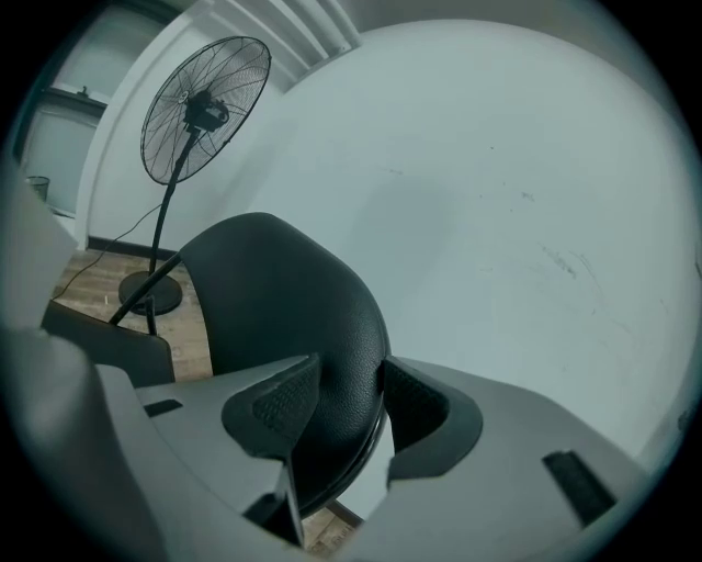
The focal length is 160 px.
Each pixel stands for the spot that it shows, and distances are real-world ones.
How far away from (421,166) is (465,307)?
30.4 centimetres

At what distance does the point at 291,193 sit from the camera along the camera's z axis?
502mm

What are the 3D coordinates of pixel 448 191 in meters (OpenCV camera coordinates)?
(0.192, -0.173, 0.275)

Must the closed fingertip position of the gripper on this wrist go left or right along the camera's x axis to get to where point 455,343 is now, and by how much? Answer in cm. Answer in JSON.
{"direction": "right", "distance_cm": 18.9}

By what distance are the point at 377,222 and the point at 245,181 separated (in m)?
0.84

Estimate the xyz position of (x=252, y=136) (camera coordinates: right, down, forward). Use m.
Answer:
(-0.679, -1.000, 0.843)

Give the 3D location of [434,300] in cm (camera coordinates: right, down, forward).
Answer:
(15.0, 3.6, 27.2)

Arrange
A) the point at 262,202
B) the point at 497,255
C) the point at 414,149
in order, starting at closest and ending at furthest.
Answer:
the point at 497,255 → the point at 414,149 → the point at 262,202

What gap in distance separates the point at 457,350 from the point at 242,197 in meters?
1.02

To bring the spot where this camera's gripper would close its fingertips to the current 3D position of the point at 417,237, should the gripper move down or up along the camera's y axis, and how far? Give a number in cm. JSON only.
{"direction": "up", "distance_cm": 13.3}

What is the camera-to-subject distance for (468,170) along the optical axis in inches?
10.07

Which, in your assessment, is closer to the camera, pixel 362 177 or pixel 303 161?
pixel 362 177

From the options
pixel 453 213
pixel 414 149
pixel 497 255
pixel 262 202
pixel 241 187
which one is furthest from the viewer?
pixel 241 187

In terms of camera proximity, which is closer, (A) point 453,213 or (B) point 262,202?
(A) point 453,213

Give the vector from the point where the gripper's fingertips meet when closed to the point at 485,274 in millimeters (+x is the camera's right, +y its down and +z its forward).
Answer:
(236, -61, 129)

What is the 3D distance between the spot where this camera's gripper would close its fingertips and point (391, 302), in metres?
0.22

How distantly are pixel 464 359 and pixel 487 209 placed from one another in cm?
27.2

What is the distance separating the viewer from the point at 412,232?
0.996 ft

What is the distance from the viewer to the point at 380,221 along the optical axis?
1.112 ft

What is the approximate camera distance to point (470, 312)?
0.24m

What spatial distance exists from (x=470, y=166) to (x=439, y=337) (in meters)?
0.34

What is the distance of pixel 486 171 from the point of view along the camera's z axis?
0.24 meters

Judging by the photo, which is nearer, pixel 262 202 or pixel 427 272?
pixel 427 272

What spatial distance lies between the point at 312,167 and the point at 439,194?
40.4 centimetres

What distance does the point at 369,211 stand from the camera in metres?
0.35

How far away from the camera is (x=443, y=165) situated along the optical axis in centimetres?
28.1

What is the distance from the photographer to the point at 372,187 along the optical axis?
357 mm
